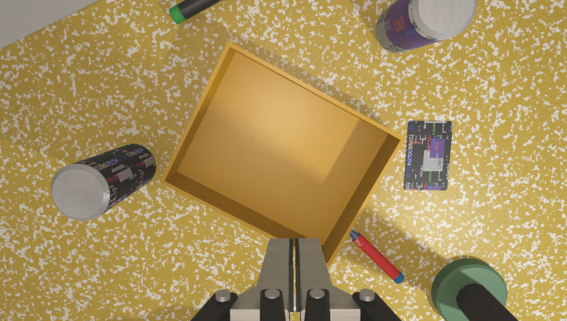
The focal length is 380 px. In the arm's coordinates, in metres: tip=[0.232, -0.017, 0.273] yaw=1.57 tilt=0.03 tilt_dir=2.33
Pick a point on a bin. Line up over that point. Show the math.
Bin: at (279, 154)
Where the gripper would land: (287, 150)
Gap right in the image ≈ -0.009 m
Gap up in the image ≈ -0.005 m
Image right, in the arm's axes = (cos(yaw), sin(yaw)) = (cos(1.57), sin(1.57)) = (0.001, 1.000)
Image up, in the arm's axes = (-sin(yaw), cos(yaw)) = (-1.000, 0.001)
Move = gap right × image right + gap up × image up = -0.009 × (0.001, 1.000) + (-0.005) × (-1.000, 0.001) = (0.005, -0.009) m
Goal = tip + move = (0.232, -0.017) + (0.005, -0.009) = (0.237, -0.026) m
Distance to move = √(0.005² + (-0.009)²) = 0.010 m
Already lined up (within 0.02 m)? 0.010 < 0.02, so yes
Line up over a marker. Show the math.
Marker: at (376, 257)
Where the gripper would land: (287, 150)
Gap right in the image ≈ 0.110 m
Gap up in the image ≈ -0.135 m
Image right, in the arm's axes = (cos(yaw), sin(yaw)) = (cos(1.57), sin(1.57)) = (0.001, 1.000)
Image up, in the arm's axes = (-sin(yaw), cos(yaw)) = (-1.000, 0.001)
Move = gap right × image right + gap up × image up = 0.110 × (0.001, 1.000) + (-0.135) × (-1.000, 0.001) = (0.135, 0.110) m
Goal = tip + move = (0.232, -0.017) + (0.135, 0.110) = (0.367, 0.093) m
Distance to move = √(0.135² + 0.110²) = 0.174 m
Already lined up (within 0.02 m)? 0.174 ≥ 0.02, so no
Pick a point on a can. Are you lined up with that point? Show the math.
Can: at (101, 181)
Where the gripper would land: (287, 150)
Gap right in the image ≈ -0.165 m
Gap up in the image ≈ -0.005 m
Image right, in the arm's axes = (cos(yaw), sin(yaw)) = (cos(1.57), sin(1.57)) = (0.001, 1.000)
Image up, in the arm's axes = (-sin(yaw), cos(yaw)) = (-1.000, 0.001)
Move = gap right × image right + gap up × image up = -0.165 × (0.001, 1.000) + (-0.005) × (-1.000, 0.001) = (0.005, -0.165) m
Goal = tip + move = (0.232, -0.017) + (0.005, -0.165) = (0.237, -0.182) m
Distance to move = √(0.005² + (-0.165)²) = 0.165 m
Lined up (within 0.02 m)? 0.165 ≥ 0.02, so no
